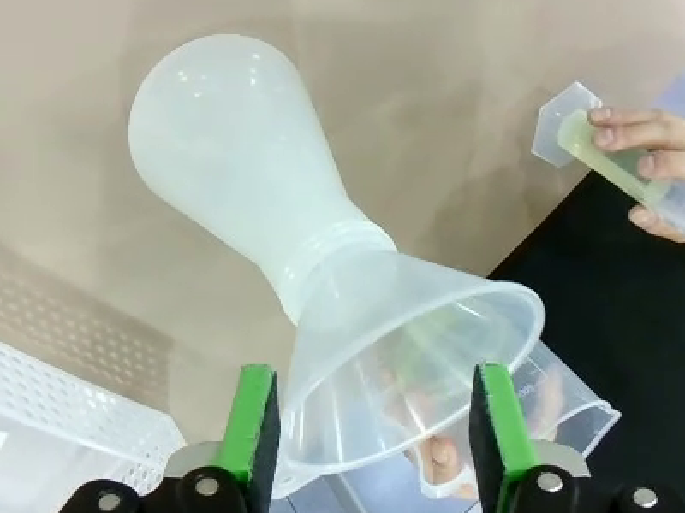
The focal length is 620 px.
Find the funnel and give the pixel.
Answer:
(410, 346)

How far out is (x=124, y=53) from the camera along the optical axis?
30.2 centimetres

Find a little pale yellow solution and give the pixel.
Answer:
[610,161]

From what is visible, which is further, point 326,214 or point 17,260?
point 17,260

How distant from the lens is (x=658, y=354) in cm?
46.9

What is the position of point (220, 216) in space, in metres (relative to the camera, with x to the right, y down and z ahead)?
(-0.052, -0.017, 0.261)

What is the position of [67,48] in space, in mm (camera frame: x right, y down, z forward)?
(-141, -105, 285)

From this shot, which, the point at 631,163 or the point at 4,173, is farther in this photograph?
the point at 631,163

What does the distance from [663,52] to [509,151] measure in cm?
19.6

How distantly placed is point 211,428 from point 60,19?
0.343 meters

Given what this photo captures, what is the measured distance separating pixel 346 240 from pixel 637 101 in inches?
16.87

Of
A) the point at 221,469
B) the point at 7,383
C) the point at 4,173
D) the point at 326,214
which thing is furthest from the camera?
the point at 7,383

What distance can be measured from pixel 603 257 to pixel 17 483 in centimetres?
53.6

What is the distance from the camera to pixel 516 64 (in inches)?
16.94

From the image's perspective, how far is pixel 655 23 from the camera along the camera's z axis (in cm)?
47.5

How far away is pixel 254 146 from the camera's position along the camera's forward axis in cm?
25.9

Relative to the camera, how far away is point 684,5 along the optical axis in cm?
48.2

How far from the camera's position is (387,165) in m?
0.427

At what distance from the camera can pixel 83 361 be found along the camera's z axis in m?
0.398
